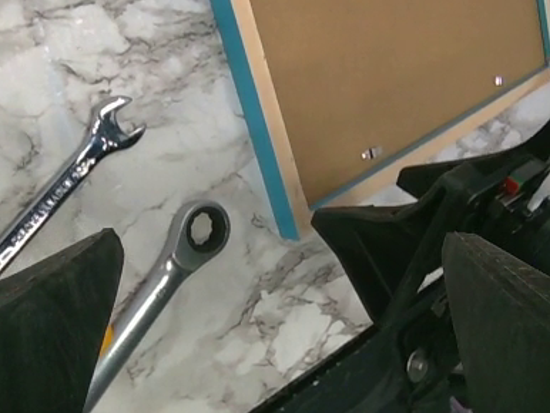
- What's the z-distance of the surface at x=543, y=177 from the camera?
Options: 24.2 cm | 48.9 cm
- 24.2 cm
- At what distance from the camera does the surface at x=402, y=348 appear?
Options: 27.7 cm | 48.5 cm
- 48.5 cm
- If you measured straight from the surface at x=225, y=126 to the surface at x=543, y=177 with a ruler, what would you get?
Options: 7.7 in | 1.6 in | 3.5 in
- 7.7 in
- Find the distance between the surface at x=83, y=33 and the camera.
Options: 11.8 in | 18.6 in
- 11.8 in
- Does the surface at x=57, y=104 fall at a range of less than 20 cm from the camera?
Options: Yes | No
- No
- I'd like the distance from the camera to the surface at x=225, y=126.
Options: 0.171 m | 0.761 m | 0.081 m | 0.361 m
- 0.361 m
